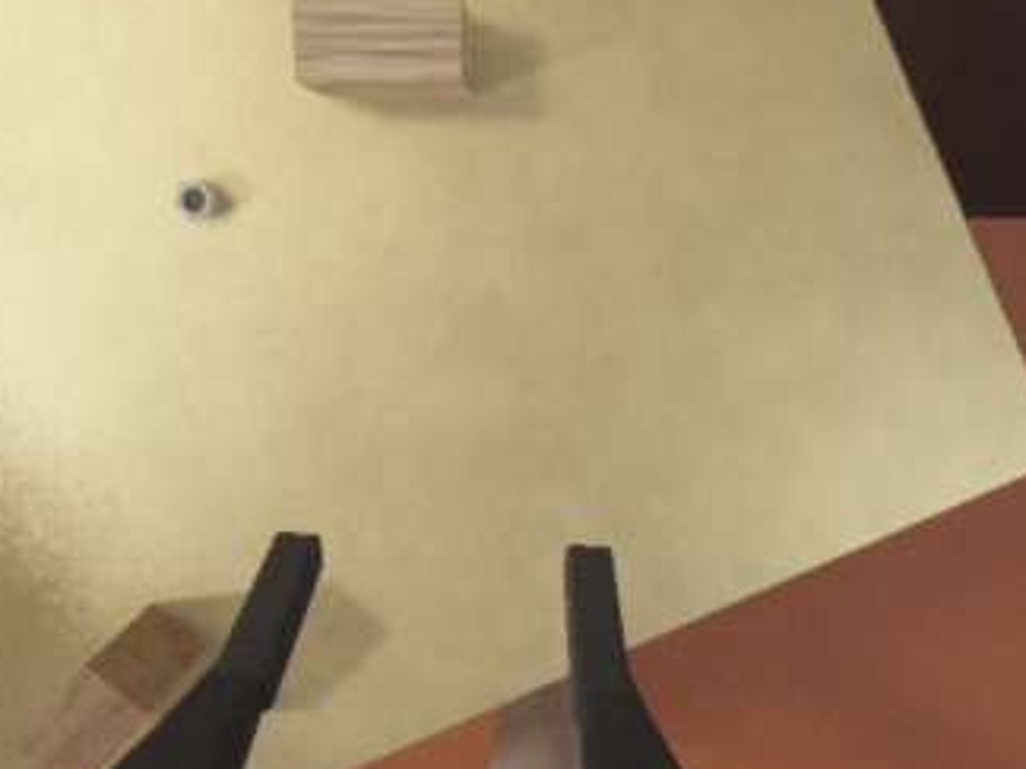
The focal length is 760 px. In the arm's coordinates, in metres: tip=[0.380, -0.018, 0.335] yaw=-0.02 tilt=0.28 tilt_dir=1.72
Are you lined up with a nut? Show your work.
Nut: pixel (188, 207)
Going straight down, the gripper lands at: (523, 323)
Gap right in the picture ≈ -0.178 m
Gap up in the picture ≈ 0.052 m
Picture right, in the arm's axes = (cos(yaw), sin(yaw)) = (cos(-0.02), sin(-0.02)) = (1.000, -0.020)
Picture up, in the arm's axes = (-sin(yaw), cos(yaw)) = (0.020, 1.000)
Move = gap right * picture right + gap up * picture up = -0.178 * (1.000, -0.020) + 0.052 * (0.020, 1.000) = (-0.177, 0.056) m
Goal = tip + move = (0.380, -0.018) + (-0.177, 0.056) = (0.203, 0.038) m
Distance to move = sqrt((-0.177)^2 + 0.056^2) = 0.186 m
Lined up (within 0.02 m)? 0.186 >= 0.02, so no
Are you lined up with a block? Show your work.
Block: pixel (381, 45)
Going straight down, the gripper lands at: (523, 323)
Gap right in the picture ≈ -0.068 m
Gap up in the picture ≈ 0.128 m
Picture right, in the arm's axes = (cos(yaw), sin(yaw)) = (cos(-0.02), sin(-0.02)) = (1.000, -0.020)
Picture up, in the arm's axes = (-sin(yaw), cos(yaw)) = (0.020, 1.000)
Move = gap right * picture right + gap up * picture up = -0.068 * (1.000, -0.020) + 0.128 * (0.020, 1.000) = (-0.065, 0.129) m
Goal = tip + move = (0.380, -0.018) + (-0.065, 0.129) = (0.315, 0.111) m
Distance to move = sqrt((-0.065)^2 + 0.129^2) = 0.144 m
Lined up (within 0.02 m)? 0.144 >= 0.02, so no
